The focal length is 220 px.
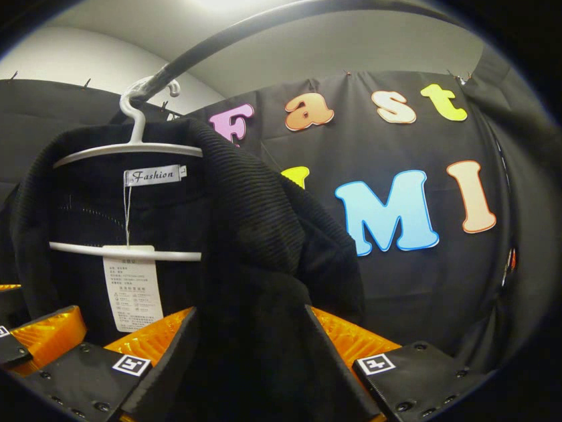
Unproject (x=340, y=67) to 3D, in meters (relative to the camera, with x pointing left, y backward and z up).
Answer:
(-0.739, -1.847, 1.818)

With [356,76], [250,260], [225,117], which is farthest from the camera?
[225,117]

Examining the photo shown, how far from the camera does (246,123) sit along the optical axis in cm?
102.6

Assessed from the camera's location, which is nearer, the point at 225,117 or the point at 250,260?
the point at 250,260

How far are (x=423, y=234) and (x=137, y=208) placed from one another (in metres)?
0.778

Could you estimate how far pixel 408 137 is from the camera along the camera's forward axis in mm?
709

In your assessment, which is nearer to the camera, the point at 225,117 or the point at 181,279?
the point at 181,279

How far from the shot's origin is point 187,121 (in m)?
0.153

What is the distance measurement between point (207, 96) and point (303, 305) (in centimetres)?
285.1

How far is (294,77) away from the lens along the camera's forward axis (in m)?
2.094

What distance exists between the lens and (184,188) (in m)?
0.160

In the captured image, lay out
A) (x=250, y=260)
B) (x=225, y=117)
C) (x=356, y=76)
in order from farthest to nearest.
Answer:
(x=225, y=117), (x=356, y=76), (x=250, y=260)

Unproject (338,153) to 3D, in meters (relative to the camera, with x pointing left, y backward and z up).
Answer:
(-0.234, -0.816, 0.259)

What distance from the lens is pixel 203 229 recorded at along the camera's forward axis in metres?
0.159

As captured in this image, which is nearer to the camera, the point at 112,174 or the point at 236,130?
the point at 112,174

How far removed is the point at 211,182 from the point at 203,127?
0.179ft

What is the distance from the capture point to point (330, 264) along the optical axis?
16.4cm

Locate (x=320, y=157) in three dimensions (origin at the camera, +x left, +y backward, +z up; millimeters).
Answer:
(-163, -841, 244)

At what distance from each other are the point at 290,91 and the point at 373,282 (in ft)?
3.560

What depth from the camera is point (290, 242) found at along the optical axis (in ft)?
0.473

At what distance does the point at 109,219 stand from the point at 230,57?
2458 millimetres

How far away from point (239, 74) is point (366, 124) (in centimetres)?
203.0

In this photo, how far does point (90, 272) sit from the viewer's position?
120mm
